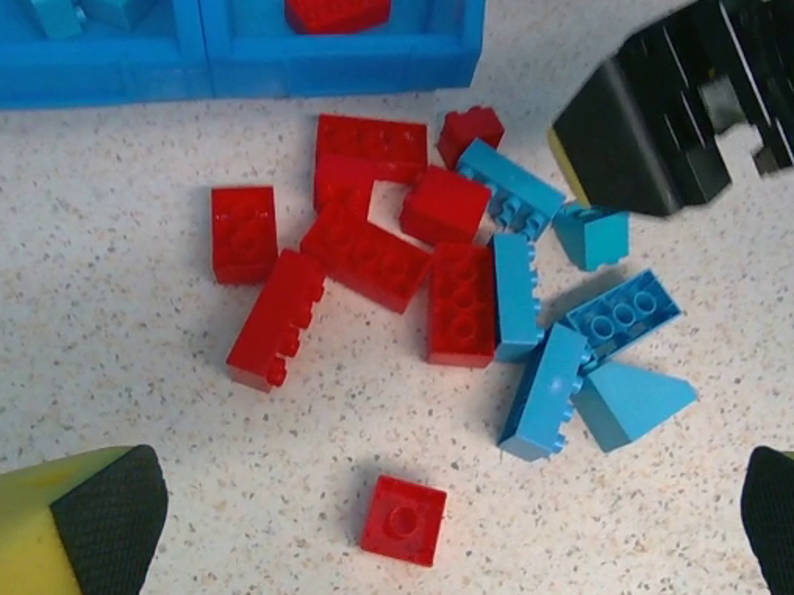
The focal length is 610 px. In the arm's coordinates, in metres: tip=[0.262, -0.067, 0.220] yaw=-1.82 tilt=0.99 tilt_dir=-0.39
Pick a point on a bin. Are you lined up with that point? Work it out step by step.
Bin: at (336, 64)
Spot straight below the gripper: (355, 552)
Gap right in the image: about -0.035 m
Gap up in the image: about 0.245 m
Image right, in the arm's axes = (cos(yaw), sin(yaw)) = (cos(-1.82), sin(-1.82)) = (-0.247, -0.969)
Image up, in the arm's axes = (-sin(yaw), cos(yaw)) = (0.969, -0.247)
Move = gap right * image right + gap up * image up = -0.035 * (-0.247, -0.969) + 0.245 * (0.969, -0.247) = (0.246, -0.027) m
New position = tip + move = (0.262, -0.067) + (0.246, -0.027) = (0.508, -0.094) m
Length of the move = sqrt(0.246^2 + (-0.027)^2) = 0.247 m
Lined up (within 0.02 m)? 0.247 >= 0.02, so no
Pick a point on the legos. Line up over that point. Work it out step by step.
Legos: at (461, 299)
Spot straight below the gripper: (355, 552)
Gap right in the image: about 0.044 m
Gap up in the image: about 0.120 m
Image right, in the arm's axes = (cos(yaw), sin(yaw)) = (cos(-1.82), sin(-1.82)) = (-0.247, -0.969)
Image up, in the arm's axes = (-sin(yaw), cos(yaw)) = (0.969, -0.247)
Move = gap right * image right + gap up * image up = 0.044 * (-0.247, -0.969) + 0.120 * (0.969, -0.247) = (0.105, -0.072) m
New position = tip + move = (0.262, -0.067) + (0.105, -0.072) = (0.367, -0.139) m
Length of the move = sqrt(0.105^2 + (-0.072)^2) = 0.127 m
Lined up already (within 0.02 m)? 0.127 >= 0.02, so no
